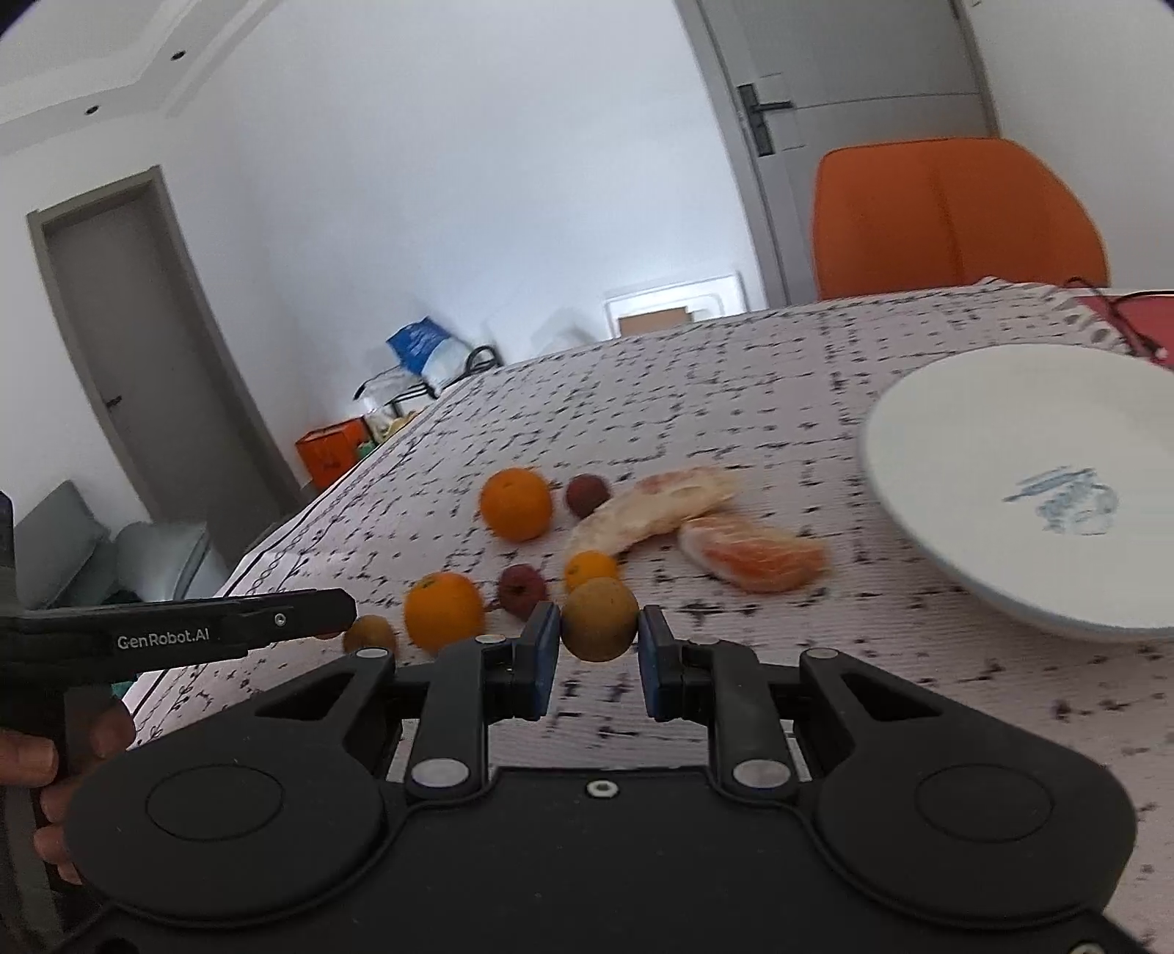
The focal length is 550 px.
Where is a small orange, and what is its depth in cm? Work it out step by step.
Location: (515, 498)
Edges: (516, 468), (516, 542)
Apparent span = 542 - 468 = 74 px
Actual span ≈ 4.0 cm
Distance from the camera = focal length * actual span / apparent span = 550 * 4.0 / 74 = 29.7 cm
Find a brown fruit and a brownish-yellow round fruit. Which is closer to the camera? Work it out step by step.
Brown fruit: at (519, 588), depth ≈ 23.6 cm
Brownish-yellow round fruit: at (601, 610), depth ≈ 12.6 cm
Comparison: 12.6 < 23.6
Closer to the camera: brownish-yellow round fruit
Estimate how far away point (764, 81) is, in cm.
123.2
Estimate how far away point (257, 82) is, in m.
1.527
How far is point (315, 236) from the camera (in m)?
1.919
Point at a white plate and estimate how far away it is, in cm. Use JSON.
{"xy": [1025, 465], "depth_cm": 20.2}
